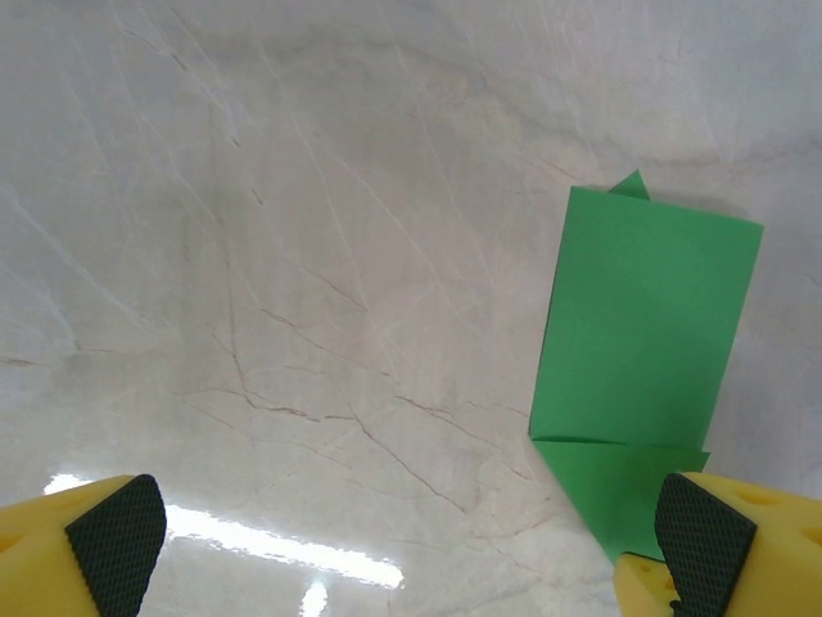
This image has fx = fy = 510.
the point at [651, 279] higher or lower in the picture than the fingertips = higher
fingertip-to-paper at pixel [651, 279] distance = 16.0 centimetres
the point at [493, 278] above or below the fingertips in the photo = above
